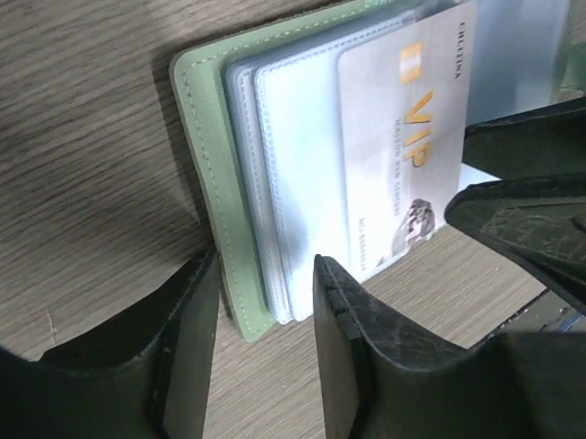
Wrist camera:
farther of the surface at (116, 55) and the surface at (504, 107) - the surface at (504, 107)
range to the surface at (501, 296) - 0.287 m
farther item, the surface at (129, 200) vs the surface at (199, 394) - the surface at (129, 200)
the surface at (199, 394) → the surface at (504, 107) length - 0.154 m
